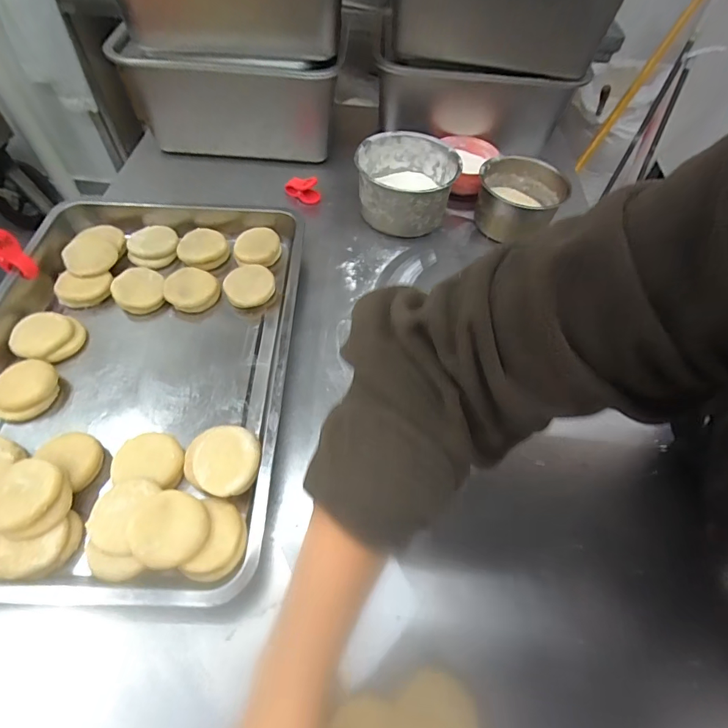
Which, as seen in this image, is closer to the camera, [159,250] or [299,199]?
[159,250]

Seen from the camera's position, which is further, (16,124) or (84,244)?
(16,124)

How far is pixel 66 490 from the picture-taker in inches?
14.98

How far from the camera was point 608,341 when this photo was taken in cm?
18.6

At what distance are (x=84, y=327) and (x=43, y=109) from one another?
1419 mm

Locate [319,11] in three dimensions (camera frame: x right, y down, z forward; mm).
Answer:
(-68, -538, 637)

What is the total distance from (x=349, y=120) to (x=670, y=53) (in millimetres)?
1524

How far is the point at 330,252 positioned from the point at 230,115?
0.283m

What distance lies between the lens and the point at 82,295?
52.2 cm

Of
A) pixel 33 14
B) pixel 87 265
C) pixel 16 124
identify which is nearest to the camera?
pixel 87 265

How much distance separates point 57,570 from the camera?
369mm

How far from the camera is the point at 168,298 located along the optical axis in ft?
1.709

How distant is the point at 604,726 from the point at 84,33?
1881mm

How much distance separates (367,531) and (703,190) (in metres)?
0.214

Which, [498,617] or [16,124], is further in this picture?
[16,124]

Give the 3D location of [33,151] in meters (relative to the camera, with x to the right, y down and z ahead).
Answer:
(-1.220, -0.784, 1.542)

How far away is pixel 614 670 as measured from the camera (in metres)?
0.353

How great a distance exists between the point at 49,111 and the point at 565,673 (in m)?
1.972

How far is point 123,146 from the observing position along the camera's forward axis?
1.587 m

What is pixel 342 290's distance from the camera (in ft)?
1.913

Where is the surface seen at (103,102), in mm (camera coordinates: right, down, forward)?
(-888, -890, 1423)

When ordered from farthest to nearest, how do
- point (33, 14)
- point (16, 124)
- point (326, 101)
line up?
point (16, 124)
point (33, 14)
point (326, 101)

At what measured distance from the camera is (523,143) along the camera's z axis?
751mm
